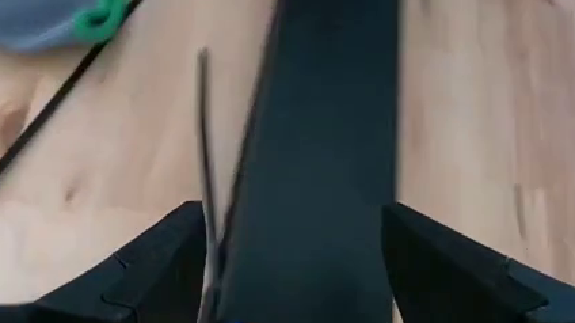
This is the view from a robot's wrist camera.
Question: Between point (460, 225) and the ziptie near (26, 139), which is at greater depth?
Answer: point (460, 225)

